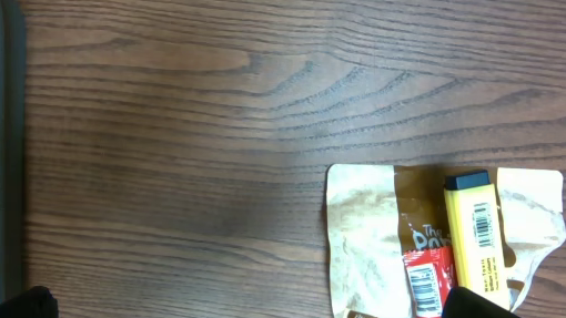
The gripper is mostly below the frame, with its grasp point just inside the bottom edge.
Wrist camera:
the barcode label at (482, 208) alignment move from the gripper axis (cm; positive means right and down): [+13.7, +3.2]
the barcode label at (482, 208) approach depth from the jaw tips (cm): 10.5
